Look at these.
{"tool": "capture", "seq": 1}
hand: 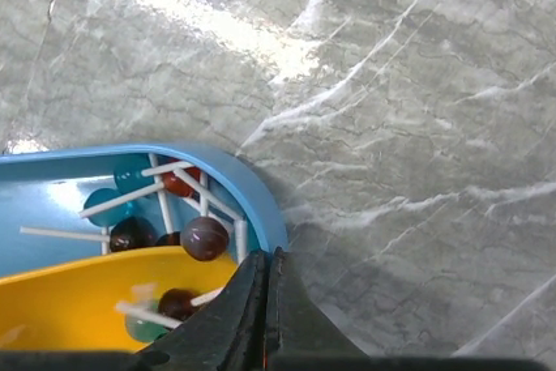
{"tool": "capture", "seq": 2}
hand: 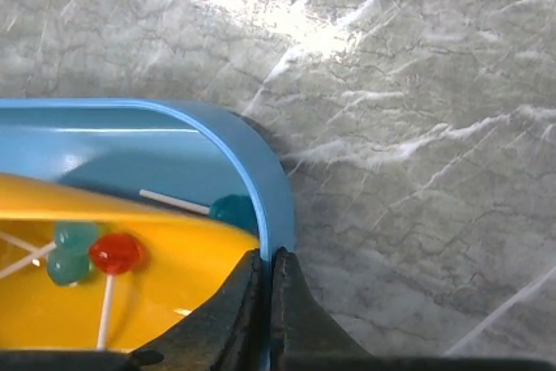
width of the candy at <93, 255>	2cm.
